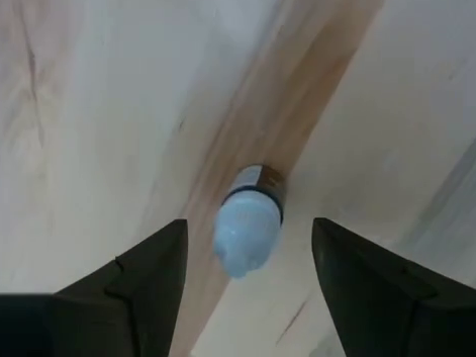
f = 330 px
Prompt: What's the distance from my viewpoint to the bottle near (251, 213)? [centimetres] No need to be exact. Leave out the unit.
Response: 8

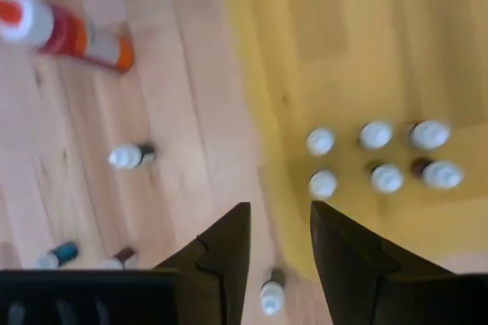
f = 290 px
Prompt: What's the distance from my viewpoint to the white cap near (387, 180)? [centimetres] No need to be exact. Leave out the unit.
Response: 19

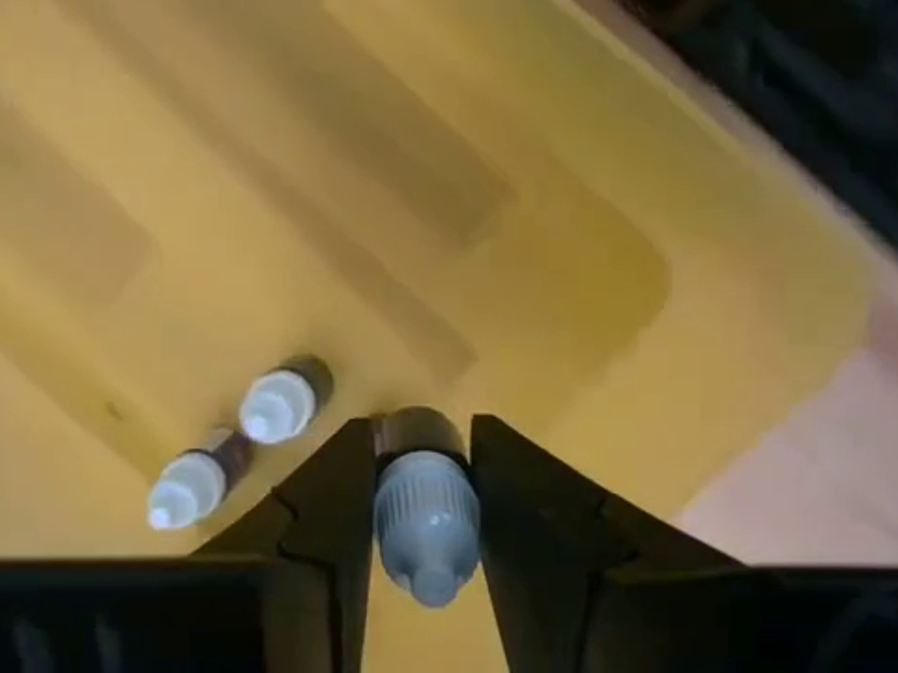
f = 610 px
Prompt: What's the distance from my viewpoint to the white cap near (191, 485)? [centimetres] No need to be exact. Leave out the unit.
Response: 16

